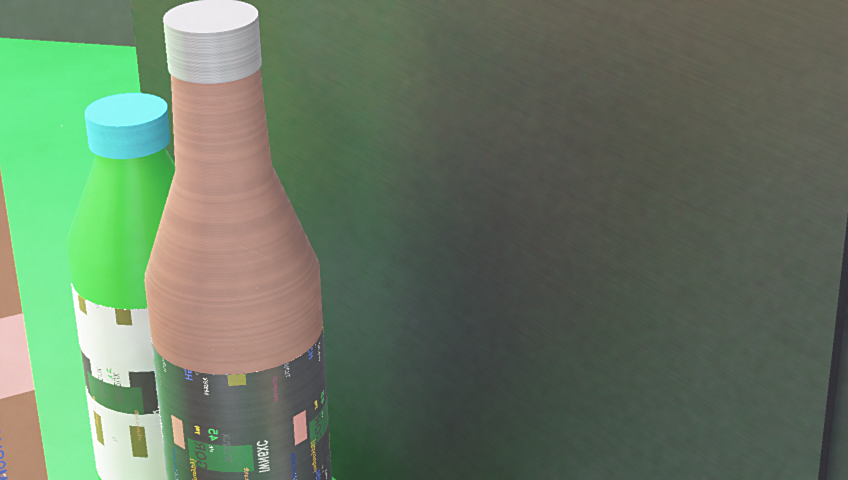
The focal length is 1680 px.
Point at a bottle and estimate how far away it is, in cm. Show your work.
Pixel: (232, 273)
Endpoints: (153, 247), (306, 237)
Size in the image = √((306 − 153)² + (247 − 237)²) = 153 px
Physical size ≈ 5.1 cm
Distance = focal length × physical size ÷ size in the image = 1680 × 5.1 ÷ 153 = 56.0 cm
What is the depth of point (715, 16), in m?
0.437
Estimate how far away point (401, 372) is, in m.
0.628
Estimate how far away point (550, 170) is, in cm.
51.5
